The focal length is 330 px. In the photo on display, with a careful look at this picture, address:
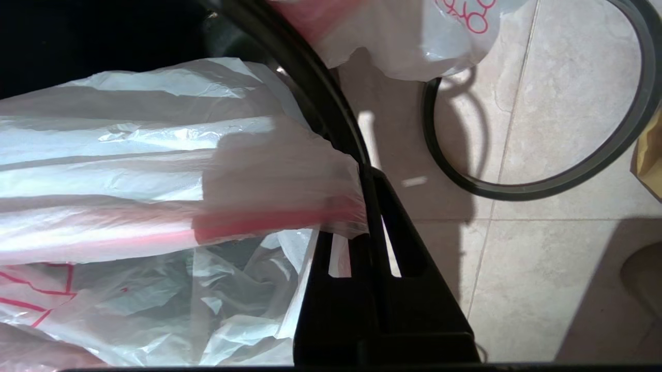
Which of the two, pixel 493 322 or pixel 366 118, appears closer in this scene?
pixel 366 118

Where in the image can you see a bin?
[301, 57]

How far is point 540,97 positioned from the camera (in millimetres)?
388

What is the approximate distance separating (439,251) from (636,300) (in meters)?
0.295

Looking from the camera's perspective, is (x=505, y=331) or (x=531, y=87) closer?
(x=531, y=87)

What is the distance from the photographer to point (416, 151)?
0.431 meters

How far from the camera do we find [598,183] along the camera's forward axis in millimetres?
434

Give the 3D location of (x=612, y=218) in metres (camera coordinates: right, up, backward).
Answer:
(0.392, -0.045, -0.460)

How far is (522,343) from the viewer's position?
1.975 ft

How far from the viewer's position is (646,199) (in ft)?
1.447

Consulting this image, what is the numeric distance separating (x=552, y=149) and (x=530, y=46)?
13.5 centimetres

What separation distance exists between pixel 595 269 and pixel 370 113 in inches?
16.83

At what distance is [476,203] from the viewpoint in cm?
46.3

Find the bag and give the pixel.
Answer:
[154,181]

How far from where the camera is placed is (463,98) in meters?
0.392

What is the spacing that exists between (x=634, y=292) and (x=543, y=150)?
273mm

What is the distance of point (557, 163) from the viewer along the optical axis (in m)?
0.427

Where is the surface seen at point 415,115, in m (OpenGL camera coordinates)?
(0.102, 0.087, -0.408)

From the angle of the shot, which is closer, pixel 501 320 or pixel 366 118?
pixel 366 118
